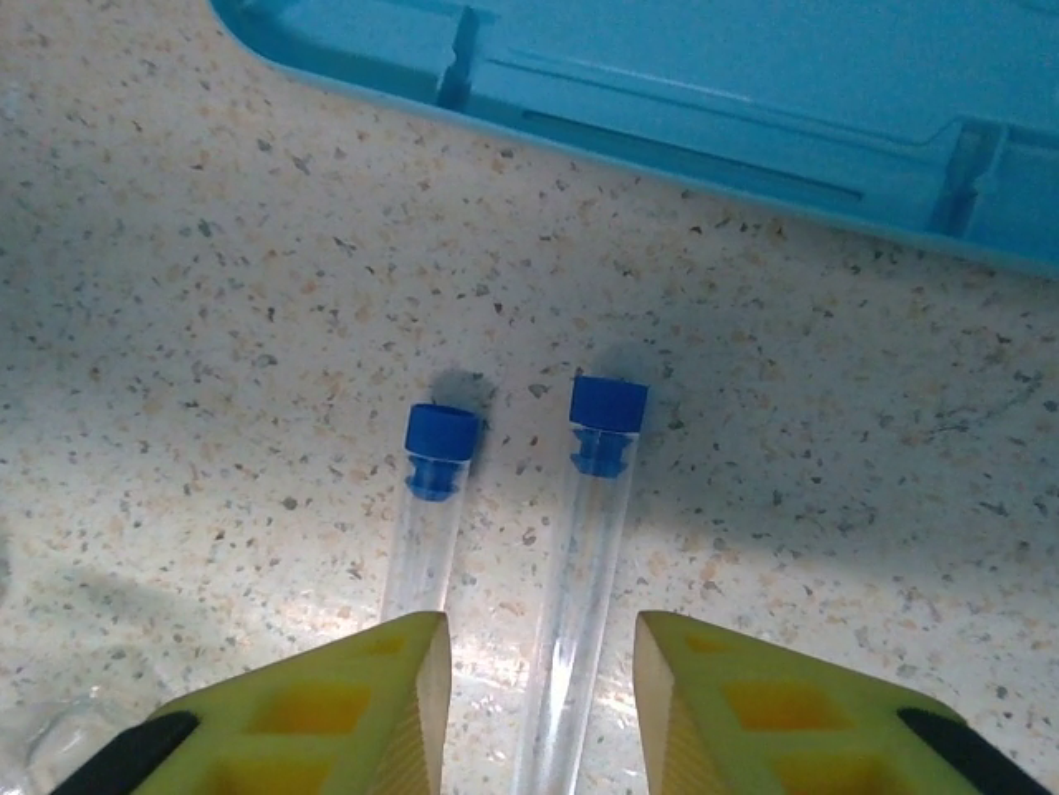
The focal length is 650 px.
(1) how far is it the round blue cap seen at [442, 431] to the blue lid seen at [884, 116]
(Unit: m) Just the number.
Solution: 0.109
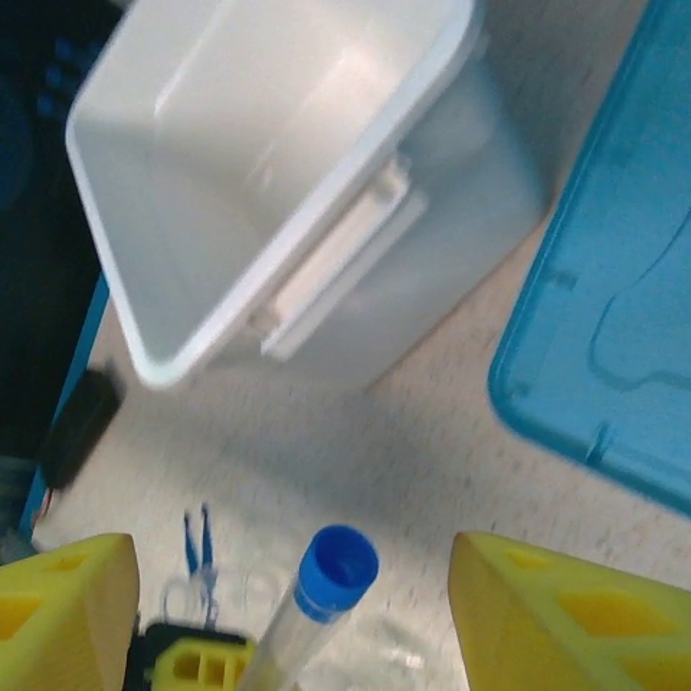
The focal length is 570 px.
(2) how far is it the blue cap seen at [337, 569] to the blue lid seen at [616, 370]
(Unit: m) Just the number.
Solution: 0.244
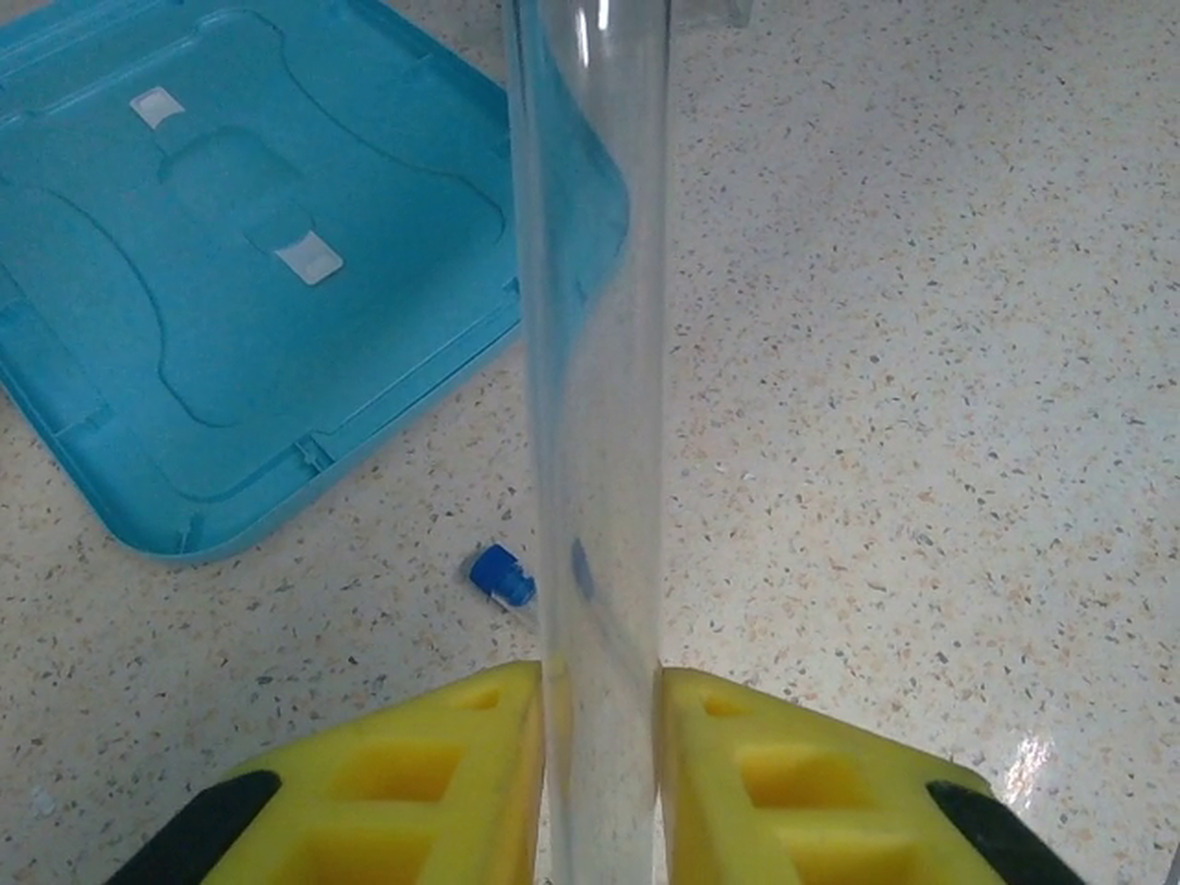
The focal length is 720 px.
(3) how far is it the blue lid seen at [260, 247] to the blue cap seen at [498, 572]
(Unit: m) Just the number.
Solution: 0.188
